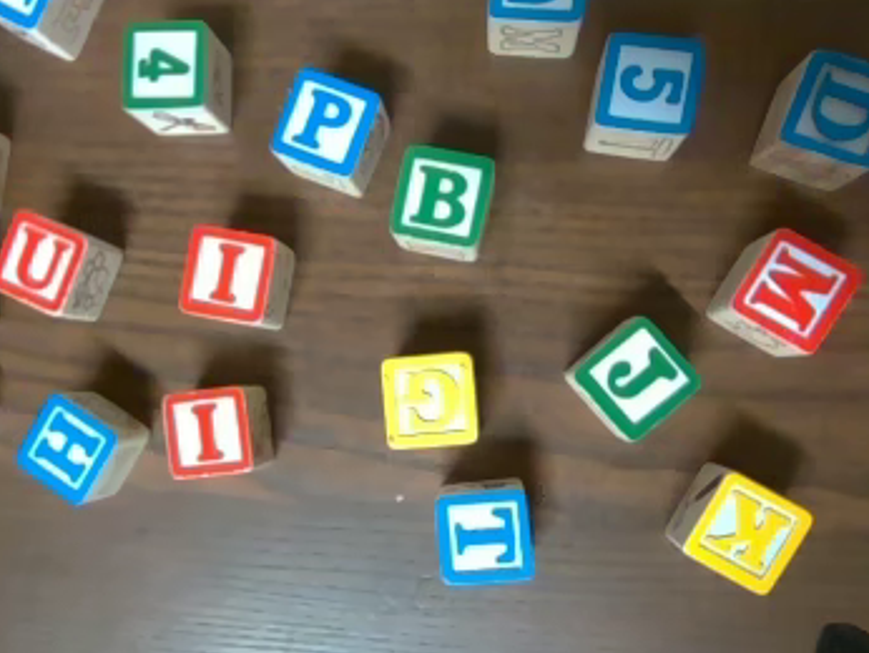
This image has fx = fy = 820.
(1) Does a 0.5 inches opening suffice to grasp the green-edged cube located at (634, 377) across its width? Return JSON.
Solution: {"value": false}
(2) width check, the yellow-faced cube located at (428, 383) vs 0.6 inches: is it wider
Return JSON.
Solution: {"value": true}
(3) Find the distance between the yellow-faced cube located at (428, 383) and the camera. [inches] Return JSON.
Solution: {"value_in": 10.6}
